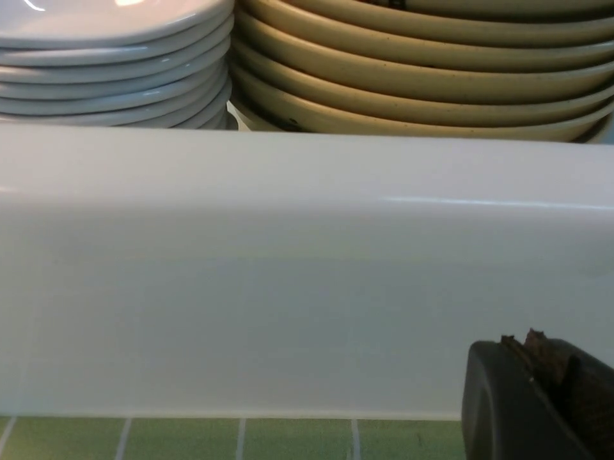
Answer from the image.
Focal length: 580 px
The spot at pixel column 350, row 46 — depth (inches)? Just the number.
=> 10.3
Can you see whether the spot at pixel column 68, row 57 or the spot at pixel column 520, row 118 is farther from the camera?
=> spot at pixel column 520, row 118
What is the distance between the camera and the spot at pixel column 350, row 398 (inches)? Just the number.
=> 8.7
